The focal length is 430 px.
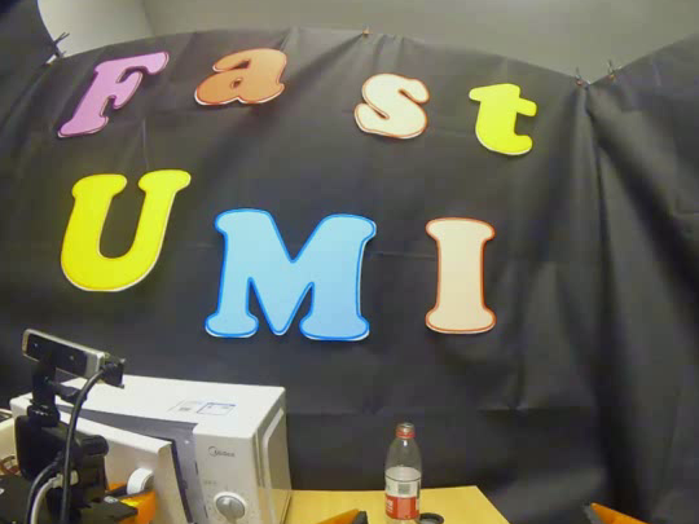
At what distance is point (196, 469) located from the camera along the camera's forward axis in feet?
1.534

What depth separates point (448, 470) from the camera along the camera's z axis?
0.786 metres

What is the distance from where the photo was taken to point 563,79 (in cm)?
110.5

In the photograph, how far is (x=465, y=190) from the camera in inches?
38.14

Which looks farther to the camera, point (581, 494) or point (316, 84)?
point (316, 84)

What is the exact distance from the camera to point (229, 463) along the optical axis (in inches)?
17.72

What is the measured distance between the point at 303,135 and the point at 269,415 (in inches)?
28.19

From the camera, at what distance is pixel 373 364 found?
2.795ft

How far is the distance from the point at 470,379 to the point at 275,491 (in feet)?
1.669

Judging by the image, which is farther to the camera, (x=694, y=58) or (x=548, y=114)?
(x=548, y=114)

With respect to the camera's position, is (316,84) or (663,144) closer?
(663,144)

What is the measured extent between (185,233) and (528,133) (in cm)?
91.0

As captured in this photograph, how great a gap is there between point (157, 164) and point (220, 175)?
181mm

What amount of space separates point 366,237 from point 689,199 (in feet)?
2.388

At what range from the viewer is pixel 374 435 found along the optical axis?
2.652 feet

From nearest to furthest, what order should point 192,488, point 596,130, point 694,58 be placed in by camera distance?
point 192,488, point 694,58, point 596,130

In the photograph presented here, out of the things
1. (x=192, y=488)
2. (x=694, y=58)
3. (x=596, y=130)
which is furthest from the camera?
(x=596, y=130)

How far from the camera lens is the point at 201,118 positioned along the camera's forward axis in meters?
0.967

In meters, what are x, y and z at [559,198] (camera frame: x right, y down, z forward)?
(0.528, -0.208, 0.973)

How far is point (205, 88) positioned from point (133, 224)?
0.436 meters

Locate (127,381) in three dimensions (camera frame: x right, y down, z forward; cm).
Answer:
(-46.7, 23.2, 72.9)

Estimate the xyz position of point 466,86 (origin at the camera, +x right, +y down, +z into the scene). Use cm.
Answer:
(28.5, -58.2, 106.0)

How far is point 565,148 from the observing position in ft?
3.318
